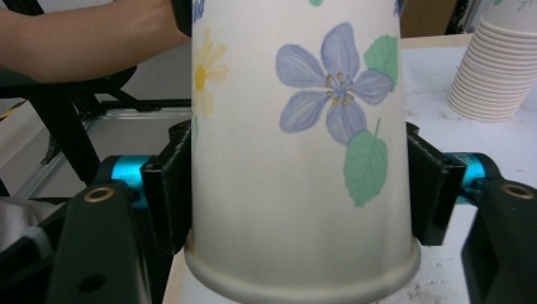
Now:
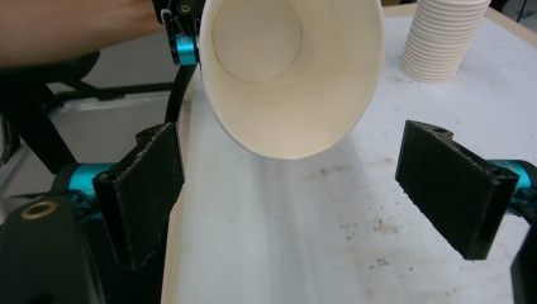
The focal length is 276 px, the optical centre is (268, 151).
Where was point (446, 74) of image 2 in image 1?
[503, 113]
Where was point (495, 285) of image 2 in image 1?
out of view
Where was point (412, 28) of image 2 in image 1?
[464, 60]
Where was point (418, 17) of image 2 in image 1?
[473, 47]
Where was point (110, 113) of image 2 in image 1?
[146, 124]
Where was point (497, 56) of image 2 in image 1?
out of view
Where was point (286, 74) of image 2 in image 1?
moved
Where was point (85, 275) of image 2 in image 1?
on the gripper
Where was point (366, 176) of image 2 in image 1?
hidden
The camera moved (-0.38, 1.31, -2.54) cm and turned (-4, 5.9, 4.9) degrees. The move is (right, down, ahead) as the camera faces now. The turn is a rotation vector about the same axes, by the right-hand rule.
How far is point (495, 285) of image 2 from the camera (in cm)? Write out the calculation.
Match in image 1: out of view, so can't triangulate
Depth ≈ 19.9 cm
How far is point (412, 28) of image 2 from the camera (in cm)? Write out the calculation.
Match in image 1: (464, 60)
Lens distortion: small
Corrected for the turn = (464, 60) rotated by (4, -5.9, -4.9) degrees = (420, 30)
Shift in x = 420 - 412 = 8 px, too small to triangulate
Depth ≈ 34.7 cm
